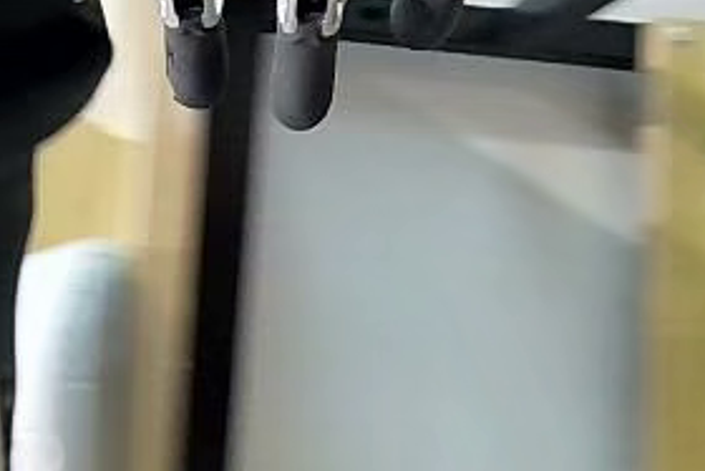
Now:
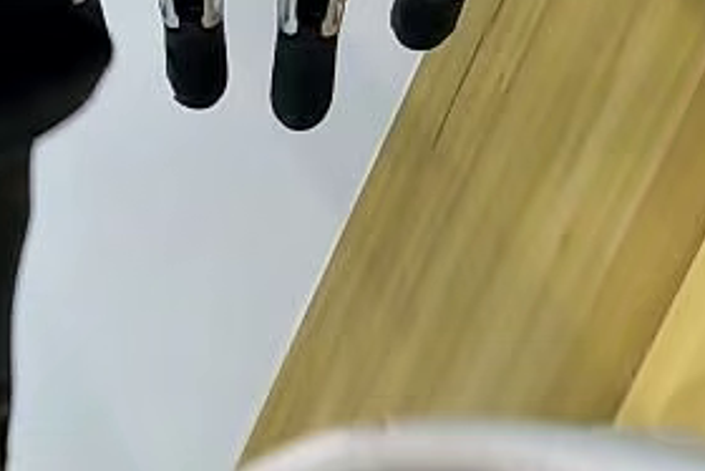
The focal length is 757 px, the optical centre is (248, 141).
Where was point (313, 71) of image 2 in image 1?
on the gripper
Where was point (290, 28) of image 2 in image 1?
on the gripper
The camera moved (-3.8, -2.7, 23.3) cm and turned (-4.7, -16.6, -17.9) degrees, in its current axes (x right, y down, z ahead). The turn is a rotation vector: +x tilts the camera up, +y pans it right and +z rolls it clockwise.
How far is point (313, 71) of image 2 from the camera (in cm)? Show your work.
In image 1: it moves with the camera, so can't triangulate
Depth ≈ 15.6 cm
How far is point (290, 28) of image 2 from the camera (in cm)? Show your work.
In image 1: it moves with the camera, so can't triangulate
Depth ≈ 14.9 cm
